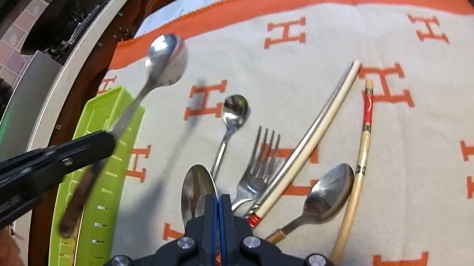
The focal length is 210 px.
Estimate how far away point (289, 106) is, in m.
0.165
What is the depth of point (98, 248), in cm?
19.5
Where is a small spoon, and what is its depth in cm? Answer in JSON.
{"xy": [328, 196], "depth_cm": 11.7}
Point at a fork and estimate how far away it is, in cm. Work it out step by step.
Pixel: (260, 169)
Edges: (247, 201), (273, 130)
Apparent span = √((273 − 247)² + (201 − 130)²) = 76 px
Physical span ≈ 5.9 cm
Distance from the camera = focal length × physical span / apparent span = 210 × 5.9 / 76 = 16.3 cm
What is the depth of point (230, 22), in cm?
25.2
